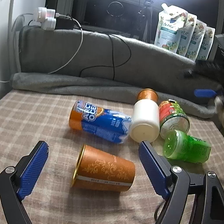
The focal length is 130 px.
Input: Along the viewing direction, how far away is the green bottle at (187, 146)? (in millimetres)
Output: 256
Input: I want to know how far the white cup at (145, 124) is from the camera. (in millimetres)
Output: 279
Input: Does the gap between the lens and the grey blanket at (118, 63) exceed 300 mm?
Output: yes
